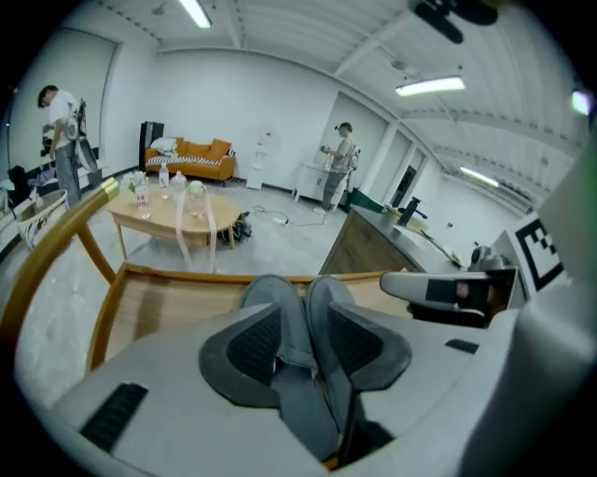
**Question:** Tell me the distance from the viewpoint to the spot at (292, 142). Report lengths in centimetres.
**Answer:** About 250.1 cm

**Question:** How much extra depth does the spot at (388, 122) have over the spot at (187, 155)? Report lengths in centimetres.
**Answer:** About 52.9 cm

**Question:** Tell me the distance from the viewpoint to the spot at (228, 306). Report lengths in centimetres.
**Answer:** About 19.0 cm

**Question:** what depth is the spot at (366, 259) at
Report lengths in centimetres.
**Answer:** About 54.6 cm

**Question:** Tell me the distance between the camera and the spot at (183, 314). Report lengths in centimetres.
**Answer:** About 15.2 cm

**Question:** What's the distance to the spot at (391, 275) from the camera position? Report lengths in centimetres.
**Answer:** About 13.0 cm

